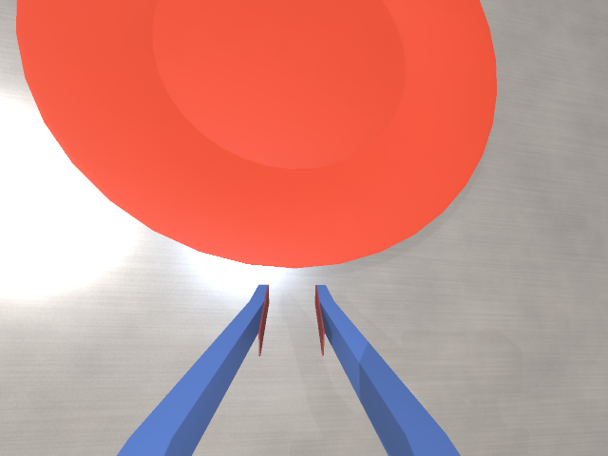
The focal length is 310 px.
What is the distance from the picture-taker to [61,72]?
15.1cm

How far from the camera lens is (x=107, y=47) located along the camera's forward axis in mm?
162

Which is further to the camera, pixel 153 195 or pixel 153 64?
pixel 153 64

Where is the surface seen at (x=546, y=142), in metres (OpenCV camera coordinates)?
(0.175, -0.062, 0.226)

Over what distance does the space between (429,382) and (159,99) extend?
8.60 inches

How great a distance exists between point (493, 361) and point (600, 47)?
267mm

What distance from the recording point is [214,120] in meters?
0.17

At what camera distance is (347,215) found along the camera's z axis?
0.17 m

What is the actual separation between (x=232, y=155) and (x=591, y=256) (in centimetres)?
25.1

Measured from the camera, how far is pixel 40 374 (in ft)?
0.47

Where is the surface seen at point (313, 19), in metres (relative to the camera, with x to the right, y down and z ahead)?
(0.006, -0.131, 0.197)

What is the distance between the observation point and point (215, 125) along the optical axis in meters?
0.17

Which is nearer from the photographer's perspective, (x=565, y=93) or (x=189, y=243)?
(x=189, y=243)

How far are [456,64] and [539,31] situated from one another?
10.0 centimetres

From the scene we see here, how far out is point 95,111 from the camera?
0.15m

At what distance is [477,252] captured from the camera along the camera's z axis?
0.656ft

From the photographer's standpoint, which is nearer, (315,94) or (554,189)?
(315,94)
